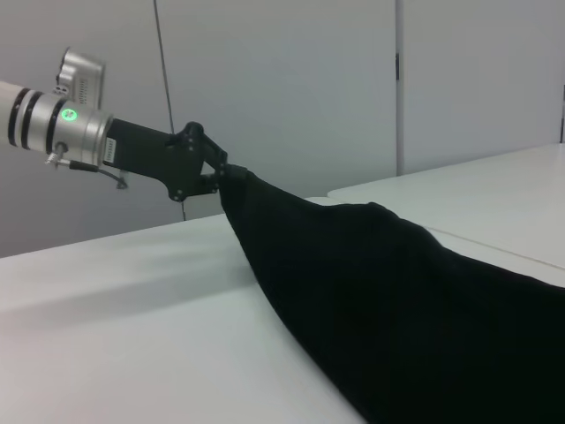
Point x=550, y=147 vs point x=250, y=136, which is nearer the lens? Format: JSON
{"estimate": "point x=250, y=136"}
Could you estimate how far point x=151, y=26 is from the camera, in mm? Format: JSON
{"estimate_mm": 818}
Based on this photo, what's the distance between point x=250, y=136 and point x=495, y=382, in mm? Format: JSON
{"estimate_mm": 649}
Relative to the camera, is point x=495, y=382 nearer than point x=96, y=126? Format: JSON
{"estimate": true}
